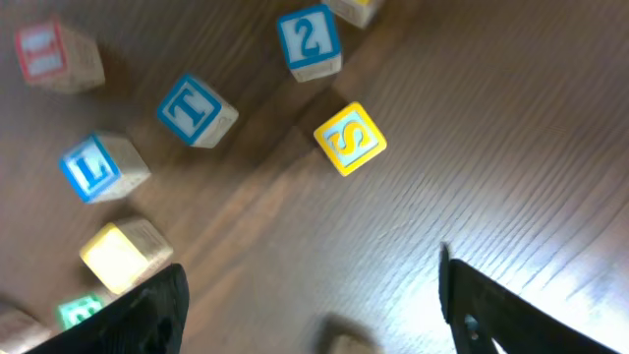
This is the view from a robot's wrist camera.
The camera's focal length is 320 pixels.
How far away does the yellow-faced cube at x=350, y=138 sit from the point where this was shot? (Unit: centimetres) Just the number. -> 17.3
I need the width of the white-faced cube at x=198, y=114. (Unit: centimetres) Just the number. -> 3.9
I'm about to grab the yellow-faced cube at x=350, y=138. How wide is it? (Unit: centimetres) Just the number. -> 3.0
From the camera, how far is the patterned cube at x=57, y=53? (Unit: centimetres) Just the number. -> 18.5
